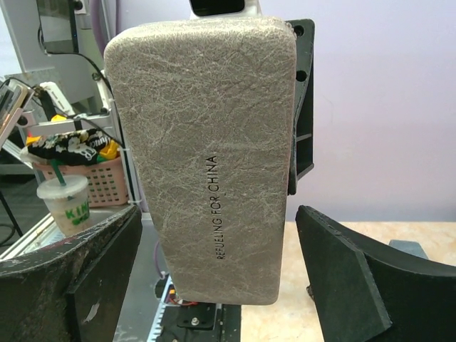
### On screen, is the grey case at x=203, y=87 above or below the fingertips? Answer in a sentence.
The grey case at x=203, y=87 appears above the fingertips in the image.

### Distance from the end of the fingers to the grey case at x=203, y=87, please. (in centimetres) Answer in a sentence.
That's about 7.3 centimetres.

